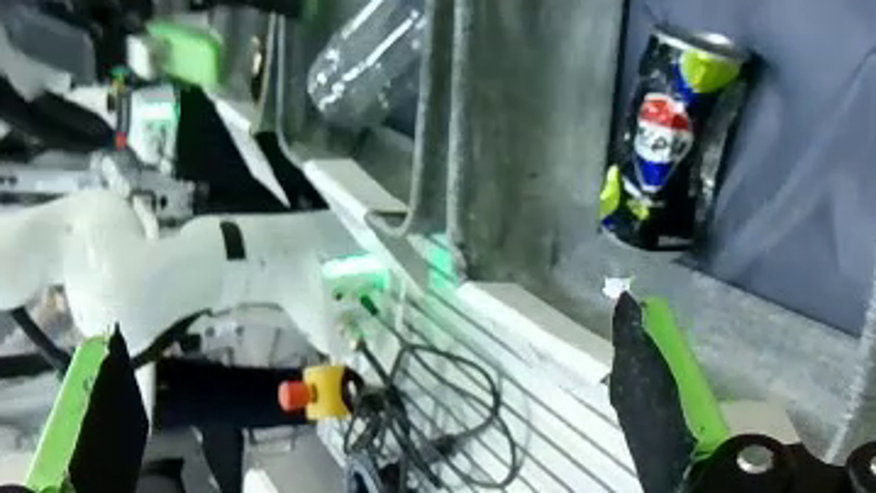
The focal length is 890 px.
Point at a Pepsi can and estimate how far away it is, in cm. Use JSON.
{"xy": [660, 184], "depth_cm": 41.2}
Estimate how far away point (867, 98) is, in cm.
34.1
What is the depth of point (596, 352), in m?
0.404
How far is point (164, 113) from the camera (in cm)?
209.6
